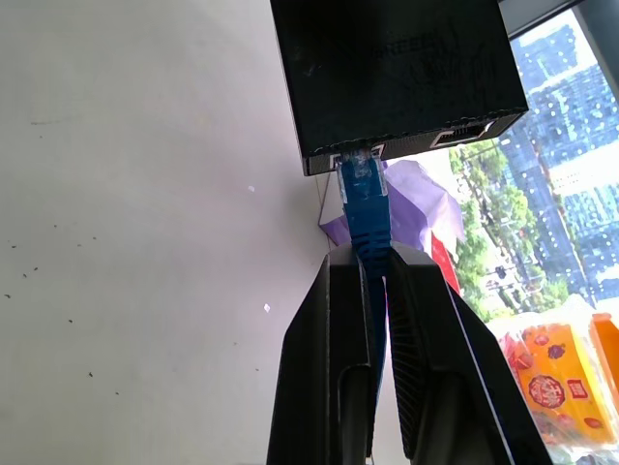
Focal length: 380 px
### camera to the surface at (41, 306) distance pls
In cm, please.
Depth: 15.1 centimeters.

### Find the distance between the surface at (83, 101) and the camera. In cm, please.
It's 20.1 centimeters away.

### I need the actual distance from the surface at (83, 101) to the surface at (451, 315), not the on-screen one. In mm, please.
Straight line: 213 millimeters.

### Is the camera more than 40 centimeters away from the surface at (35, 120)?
no

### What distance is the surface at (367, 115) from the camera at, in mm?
Roughly 88 millimeters.

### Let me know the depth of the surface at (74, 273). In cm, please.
Looks like 16.4 centimeters.

